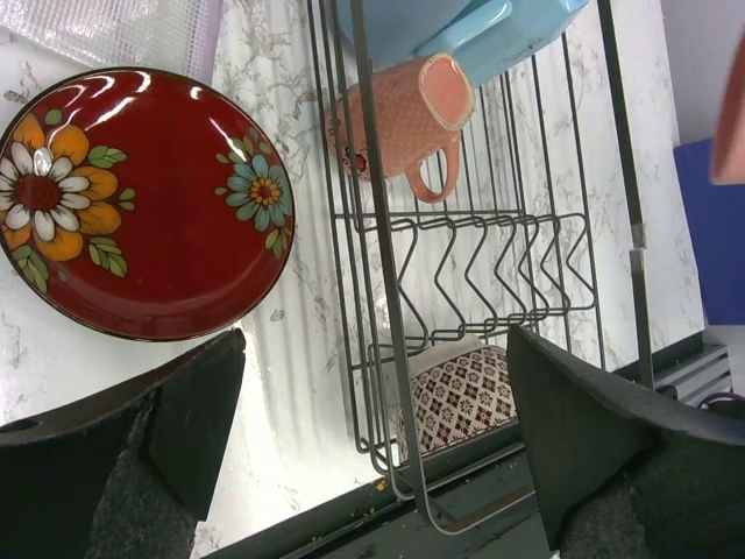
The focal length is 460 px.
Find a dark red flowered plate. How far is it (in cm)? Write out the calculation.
Pixel: (140, 204)
Opposite edges: (147, 69), (147, 340)
Size in pixels = 340 − 69 = 271 px
Real size ≈ 15.6 cm
Distance from the camera = focal length × real size ÷ size in pixels = 460 × 15.6 ÷ 271 = 26.5 cm
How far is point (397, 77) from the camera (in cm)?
26.7
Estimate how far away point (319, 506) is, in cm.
32.7
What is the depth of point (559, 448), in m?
0.105
